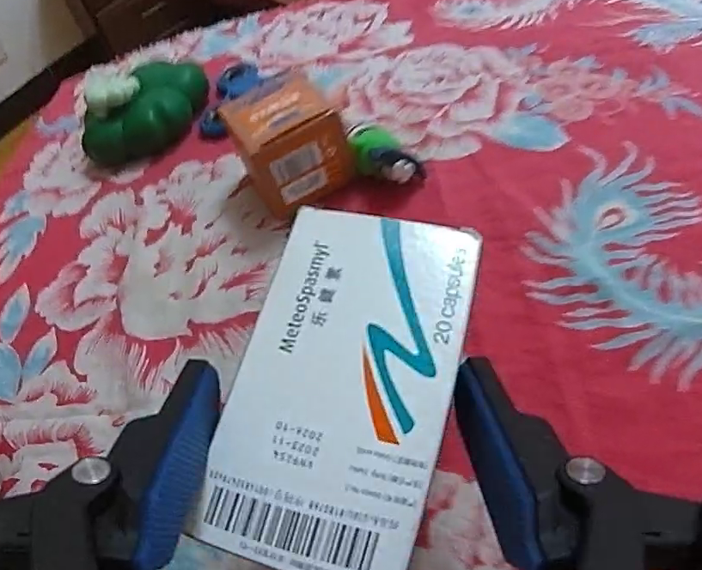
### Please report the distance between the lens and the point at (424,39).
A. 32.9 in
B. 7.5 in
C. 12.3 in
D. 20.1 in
C

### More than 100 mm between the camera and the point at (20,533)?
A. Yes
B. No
B

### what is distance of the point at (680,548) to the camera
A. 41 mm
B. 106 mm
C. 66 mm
C

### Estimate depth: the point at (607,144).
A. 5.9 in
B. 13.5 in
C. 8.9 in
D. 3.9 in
C

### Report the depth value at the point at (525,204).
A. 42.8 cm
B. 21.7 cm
B

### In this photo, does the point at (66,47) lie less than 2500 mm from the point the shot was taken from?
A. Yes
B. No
A

